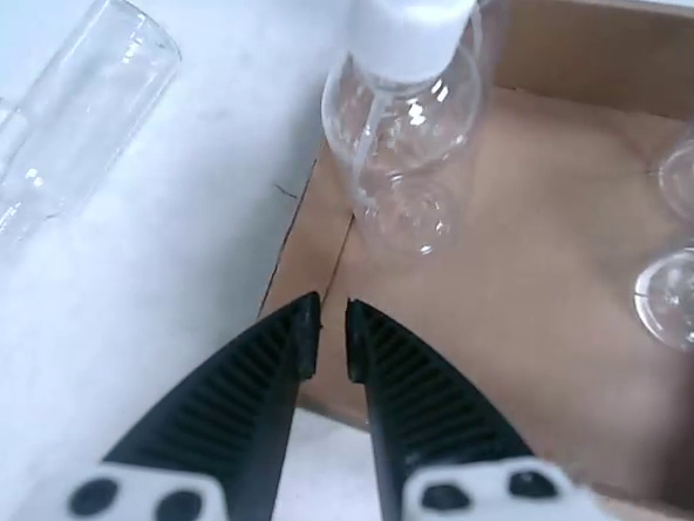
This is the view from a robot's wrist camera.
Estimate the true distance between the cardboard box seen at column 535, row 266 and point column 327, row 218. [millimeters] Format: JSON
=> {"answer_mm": 79}
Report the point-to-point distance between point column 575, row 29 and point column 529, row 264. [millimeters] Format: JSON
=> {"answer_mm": 84}
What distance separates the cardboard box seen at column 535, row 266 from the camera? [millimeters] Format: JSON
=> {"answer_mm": 196}
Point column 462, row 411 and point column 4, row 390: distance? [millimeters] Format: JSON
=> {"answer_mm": 209}
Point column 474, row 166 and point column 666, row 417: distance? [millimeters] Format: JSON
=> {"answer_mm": 112}
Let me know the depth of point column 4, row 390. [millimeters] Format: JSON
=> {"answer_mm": 224}
